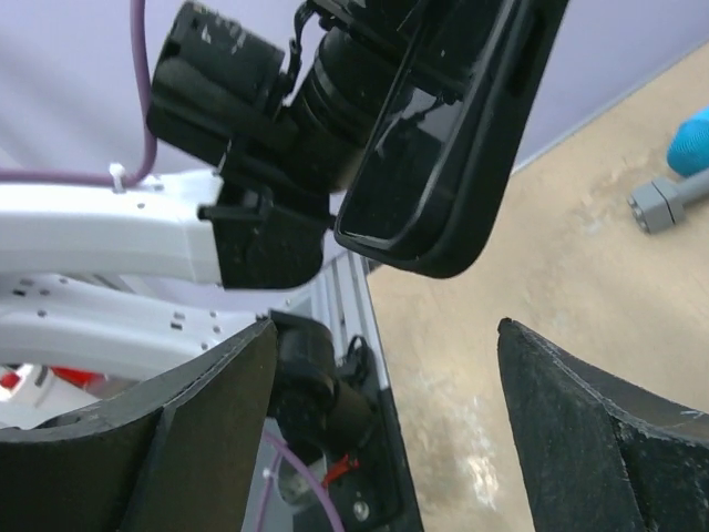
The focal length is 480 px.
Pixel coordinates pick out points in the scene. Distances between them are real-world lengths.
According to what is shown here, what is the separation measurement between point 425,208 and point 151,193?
241mm

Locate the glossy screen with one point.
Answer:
(430, 144)

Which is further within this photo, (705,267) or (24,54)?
(24,54)

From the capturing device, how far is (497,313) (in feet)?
1.523

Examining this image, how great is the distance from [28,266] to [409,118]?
0.884 feet

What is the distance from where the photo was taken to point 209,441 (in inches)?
3.70

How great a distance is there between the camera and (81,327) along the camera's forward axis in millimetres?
339

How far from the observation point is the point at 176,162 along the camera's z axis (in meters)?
0.626

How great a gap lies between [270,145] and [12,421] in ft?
1.958

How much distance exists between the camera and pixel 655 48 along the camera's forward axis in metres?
0.567

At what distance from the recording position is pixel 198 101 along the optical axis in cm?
24.2

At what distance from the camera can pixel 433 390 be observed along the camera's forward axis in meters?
0.455

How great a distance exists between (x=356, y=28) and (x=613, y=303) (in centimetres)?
32.5

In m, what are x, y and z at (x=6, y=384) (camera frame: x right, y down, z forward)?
(-0.504, 0.172, 0.725)

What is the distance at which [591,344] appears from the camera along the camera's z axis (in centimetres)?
38.0

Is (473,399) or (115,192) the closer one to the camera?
(115,192)

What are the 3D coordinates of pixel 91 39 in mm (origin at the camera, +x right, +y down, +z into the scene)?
(-305, -264, 581)

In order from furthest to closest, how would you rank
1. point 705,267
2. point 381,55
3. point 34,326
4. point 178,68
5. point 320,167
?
1. point 705,267
2. point 34,326
3. point 320,167
4. point 178,68
5. point 381,55
